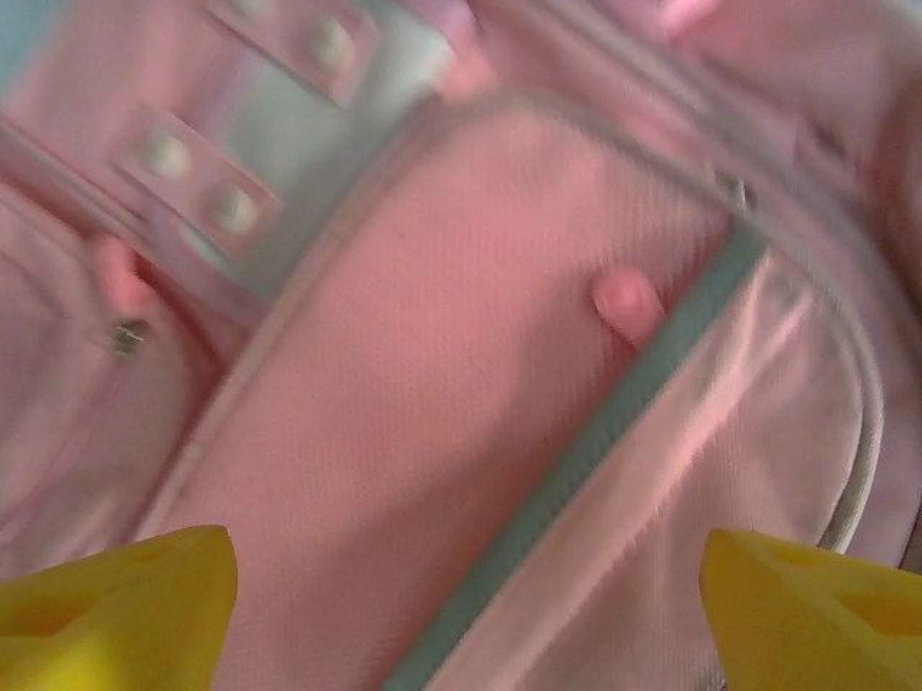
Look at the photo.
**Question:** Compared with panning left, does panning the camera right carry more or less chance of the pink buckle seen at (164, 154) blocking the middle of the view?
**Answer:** less

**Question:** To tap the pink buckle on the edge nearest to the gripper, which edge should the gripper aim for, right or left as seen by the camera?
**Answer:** right

